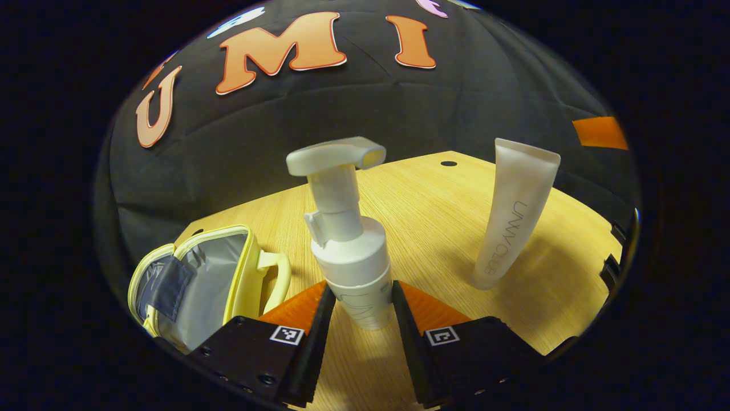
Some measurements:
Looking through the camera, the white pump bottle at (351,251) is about 0.09 m away.
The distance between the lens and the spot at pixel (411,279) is 0.21 m.
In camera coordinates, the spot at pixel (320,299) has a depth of 0.11 m.
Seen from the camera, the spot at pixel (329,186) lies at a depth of 0.08 m.
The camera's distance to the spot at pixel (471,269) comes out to 0.20 m.
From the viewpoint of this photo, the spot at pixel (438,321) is 0.08 m away.
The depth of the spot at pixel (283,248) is 0.31 m.
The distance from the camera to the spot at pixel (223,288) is 0.21 m.
